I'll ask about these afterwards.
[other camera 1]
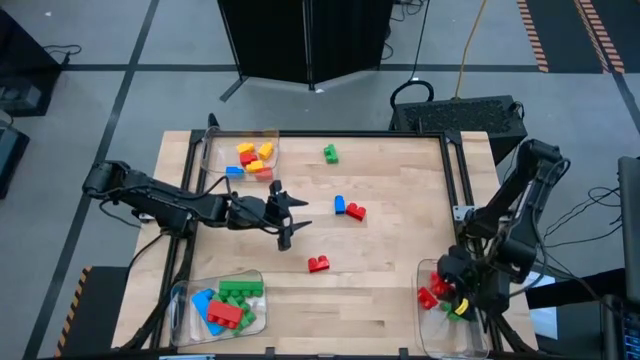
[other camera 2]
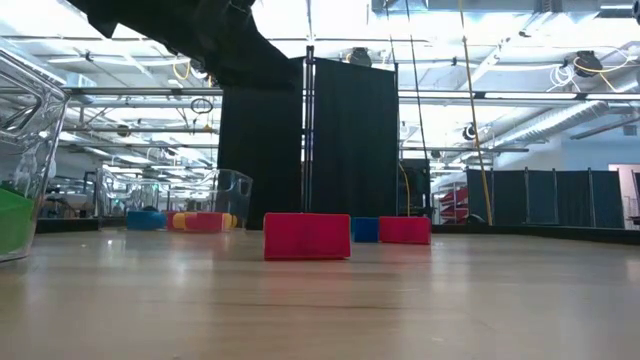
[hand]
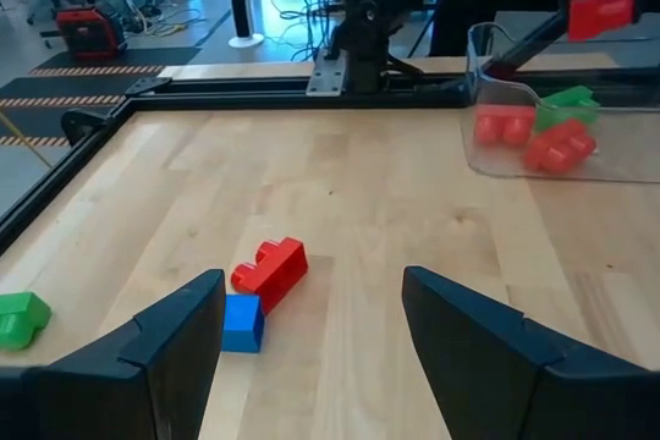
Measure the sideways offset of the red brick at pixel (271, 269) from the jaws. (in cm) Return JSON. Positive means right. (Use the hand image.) {"right_cm": -1.5}
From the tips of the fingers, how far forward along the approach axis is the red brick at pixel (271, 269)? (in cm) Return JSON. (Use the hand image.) {"value_cm": 19.2}
